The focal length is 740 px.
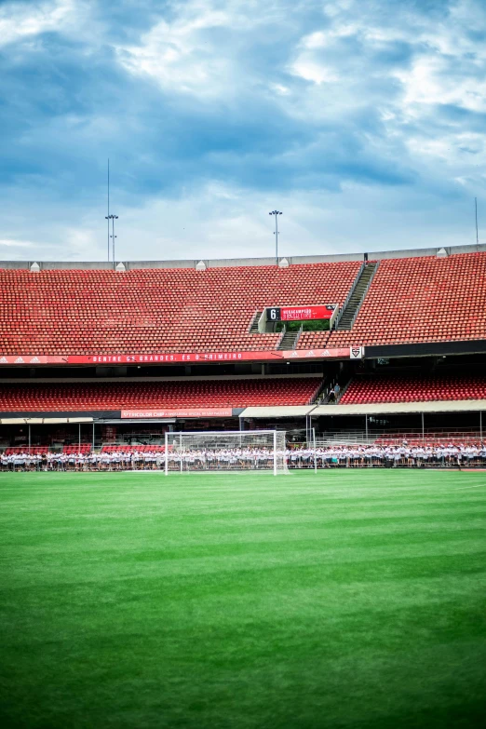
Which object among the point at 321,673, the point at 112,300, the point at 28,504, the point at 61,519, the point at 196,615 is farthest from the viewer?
the point at 112,300

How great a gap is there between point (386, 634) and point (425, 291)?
1621 inches

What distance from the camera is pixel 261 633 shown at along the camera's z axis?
593 centimetres

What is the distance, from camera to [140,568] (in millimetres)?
8586

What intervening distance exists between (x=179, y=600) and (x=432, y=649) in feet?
8.48

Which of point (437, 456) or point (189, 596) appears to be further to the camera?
point (437, 456)

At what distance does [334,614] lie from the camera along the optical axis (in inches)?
253

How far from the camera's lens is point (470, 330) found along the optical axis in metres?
39.9

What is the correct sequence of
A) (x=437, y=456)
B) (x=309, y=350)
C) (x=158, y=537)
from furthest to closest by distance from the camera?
(x=309, y=350)
(x=437, y=456)
(x=158, y=537)

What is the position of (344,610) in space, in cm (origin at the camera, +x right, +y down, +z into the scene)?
(90, 218, 654)

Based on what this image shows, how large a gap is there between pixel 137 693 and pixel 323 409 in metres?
33.6

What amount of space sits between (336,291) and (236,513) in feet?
115

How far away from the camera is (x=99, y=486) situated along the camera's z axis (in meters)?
22.8

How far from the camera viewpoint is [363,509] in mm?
13672

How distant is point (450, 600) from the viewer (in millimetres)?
6746

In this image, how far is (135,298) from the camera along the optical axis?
49219mm

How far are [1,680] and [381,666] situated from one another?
263 cm

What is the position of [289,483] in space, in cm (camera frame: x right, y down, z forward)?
(138, 357, 2211)

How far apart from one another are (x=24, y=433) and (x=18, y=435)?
0.39 meters

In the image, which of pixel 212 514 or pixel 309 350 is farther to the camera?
pixel 309 350

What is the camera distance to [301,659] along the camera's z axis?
5305 mm

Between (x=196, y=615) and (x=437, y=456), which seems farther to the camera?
(x=437, y=456)

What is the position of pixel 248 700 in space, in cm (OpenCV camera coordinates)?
(3, 210, 461)
